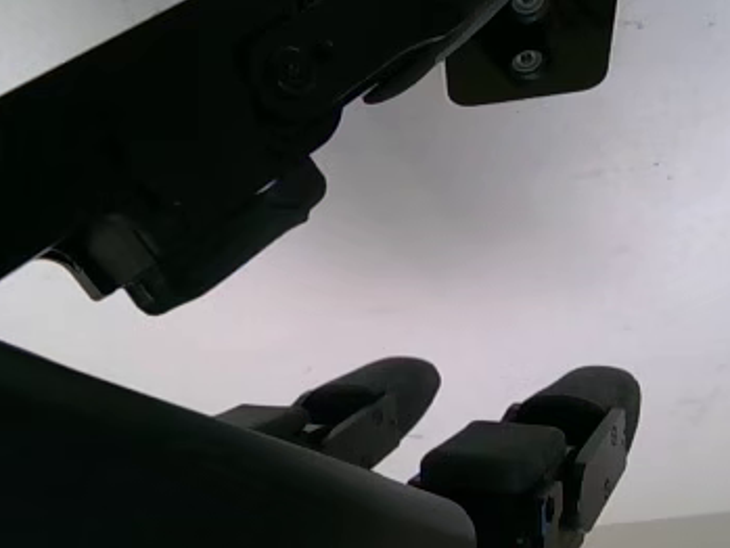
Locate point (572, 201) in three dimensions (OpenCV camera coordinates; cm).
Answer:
(6.9, -2.4, 27.2)

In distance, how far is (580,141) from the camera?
24.8cm

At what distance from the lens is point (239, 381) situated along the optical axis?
36.7 cm

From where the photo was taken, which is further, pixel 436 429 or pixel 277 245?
pixel 436 429

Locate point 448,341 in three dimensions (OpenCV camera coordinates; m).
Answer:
(0.036, 0.029, 0.350)

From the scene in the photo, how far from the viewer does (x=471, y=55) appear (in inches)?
7.55

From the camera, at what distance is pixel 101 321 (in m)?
0.320

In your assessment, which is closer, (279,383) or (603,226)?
(603,226)

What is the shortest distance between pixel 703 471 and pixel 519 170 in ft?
1.059

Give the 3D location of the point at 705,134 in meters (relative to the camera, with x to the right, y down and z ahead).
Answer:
(0.105, -0.043, 0.247)

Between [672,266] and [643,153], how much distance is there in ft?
0.229

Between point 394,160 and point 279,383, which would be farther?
point 279,383

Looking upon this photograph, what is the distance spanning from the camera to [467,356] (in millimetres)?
362

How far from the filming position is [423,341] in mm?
349

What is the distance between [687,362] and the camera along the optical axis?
1.224 ft

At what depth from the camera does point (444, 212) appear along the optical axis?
27.6cm

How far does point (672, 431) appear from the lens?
1.444ft

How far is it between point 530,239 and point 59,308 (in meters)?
0.175

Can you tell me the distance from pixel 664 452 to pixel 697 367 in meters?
0.108

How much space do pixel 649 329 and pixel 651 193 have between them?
0.096 meters

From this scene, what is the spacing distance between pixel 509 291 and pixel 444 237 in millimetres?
47
